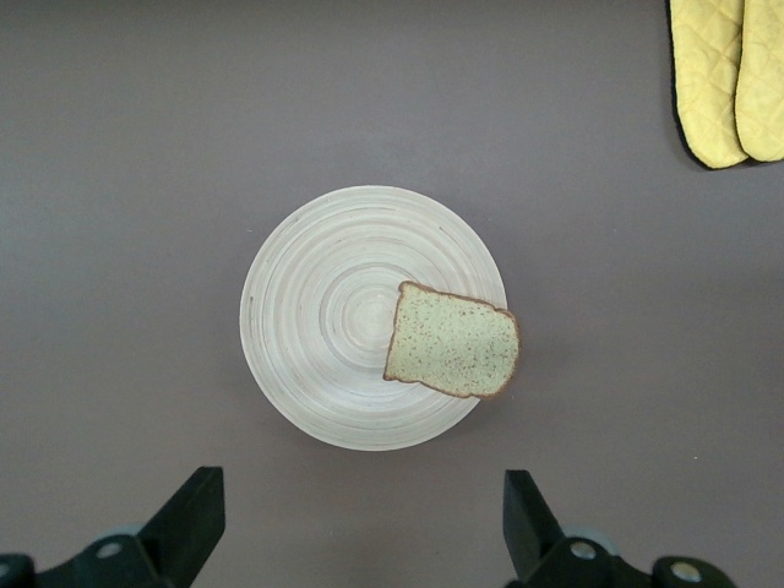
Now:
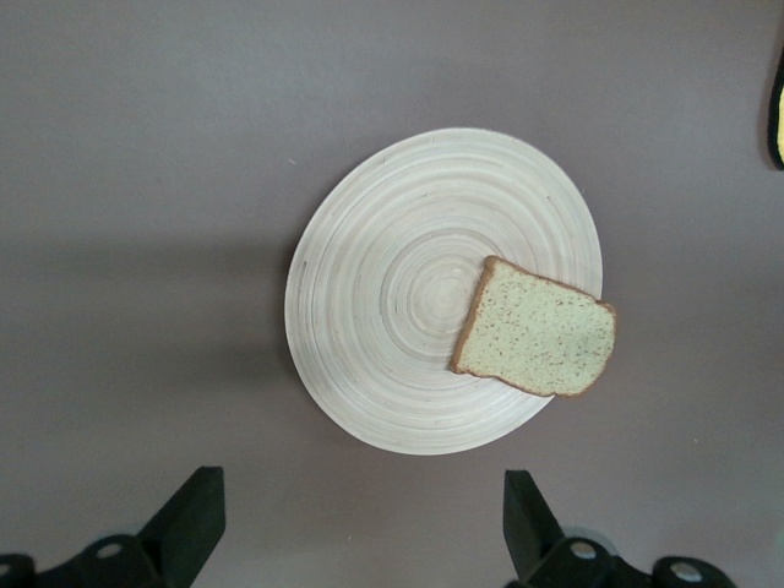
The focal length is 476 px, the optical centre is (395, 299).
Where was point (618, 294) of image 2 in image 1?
[545, 306]
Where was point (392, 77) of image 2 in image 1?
[308, 162]
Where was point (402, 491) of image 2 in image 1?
[367, 490]
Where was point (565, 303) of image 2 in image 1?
[467, 313]
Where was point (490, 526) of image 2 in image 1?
[460, 533]
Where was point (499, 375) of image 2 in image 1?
[421, 380]
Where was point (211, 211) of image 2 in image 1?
[197, 269]
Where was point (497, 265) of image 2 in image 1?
[406, 287]
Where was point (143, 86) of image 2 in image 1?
[153, 197]
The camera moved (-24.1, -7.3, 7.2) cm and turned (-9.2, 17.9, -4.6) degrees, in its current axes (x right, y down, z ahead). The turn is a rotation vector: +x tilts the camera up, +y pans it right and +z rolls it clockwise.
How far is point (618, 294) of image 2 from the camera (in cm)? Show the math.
In image 1: (545, 306)
Lens distortion: small
Without the rotation = (545, 306) rotated by (9.2, -17.9, 4.6) degrees = (394, 236)
Shift in x = 394 - 618 = -224 px
Pixels from centre = 394 - 395 = -1 px
Depth = (focal length × move right - pixels from centre × move ahead) / shift = (476 × (-24.1) - (-1) × 7.2) / (-224) = (-11471.6 - (-7.2)) / (-224) = -11464.4 / (-224) = 51.2 cm
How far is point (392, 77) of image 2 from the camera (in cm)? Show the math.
In image 1: (308, 162)
Lens distortion: small
Without the rotation = (308, 162) rotated by (9.2, -17.9, 4.6) degrees = (144, 37)
Shift in x = 144 - 392 = -248 px
Pixels from centre = 144 - 395 = -251 px
Depth = (focal length × move right - pixels from centre × move ahead) / shift = (476 × (-24.1) - (-251) × 7.2) / (-248) = (-11471.6 - (-1807.2)) / (-248) = -9664.4 / (-248) = 39.0 cm
